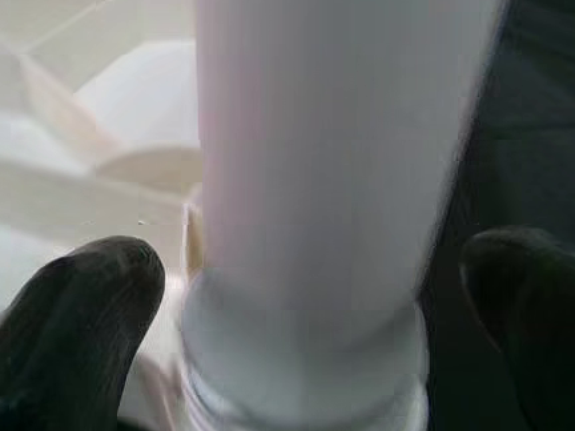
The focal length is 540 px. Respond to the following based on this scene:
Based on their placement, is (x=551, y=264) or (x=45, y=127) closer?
(x=551, y=264)

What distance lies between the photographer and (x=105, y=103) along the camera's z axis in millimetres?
253

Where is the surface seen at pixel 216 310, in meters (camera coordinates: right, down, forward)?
(-0.012, 0.016, 0.091)

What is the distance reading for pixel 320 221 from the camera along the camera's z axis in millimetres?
69

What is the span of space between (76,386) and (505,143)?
28.3 cm

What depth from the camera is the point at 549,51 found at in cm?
42.0

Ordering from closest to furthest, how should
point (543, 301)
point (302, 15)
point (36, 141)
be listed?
point (302, 15), point (543, 301), point (36, 141)

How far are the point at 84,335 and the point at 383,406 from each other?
0.175 ft

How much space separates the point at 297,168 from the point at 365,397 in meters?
0.046

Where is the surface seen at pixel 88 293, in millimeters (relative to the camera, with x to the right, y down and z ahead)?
(-27, 11, 73)

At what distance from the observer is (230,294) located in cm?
8.6

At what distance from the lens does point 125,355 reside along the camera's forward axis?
0.261 feet

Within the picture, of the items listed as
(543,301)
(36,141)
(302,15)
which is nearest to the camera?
(302,15)

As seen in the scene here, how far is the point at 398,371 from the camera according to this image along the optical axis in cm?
9.5

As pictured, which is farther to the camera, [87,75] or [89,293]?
[87,75]

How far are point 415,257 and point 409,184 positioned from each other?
0.064 feet

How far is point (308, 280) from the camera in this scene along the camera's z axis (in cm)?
7.6

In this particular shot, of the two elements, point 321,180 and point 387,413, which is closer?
point 321,180

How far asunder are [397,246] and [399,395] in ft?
0.111

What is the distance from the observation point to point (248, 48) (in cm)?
6.1

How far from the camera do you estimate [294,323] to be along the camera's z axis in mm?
82

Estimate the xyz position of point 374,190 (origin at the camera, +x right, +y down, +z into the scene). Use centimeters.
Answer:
(1.1, -0.3, 6.7)

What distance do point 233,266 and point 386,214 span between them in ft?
0.084
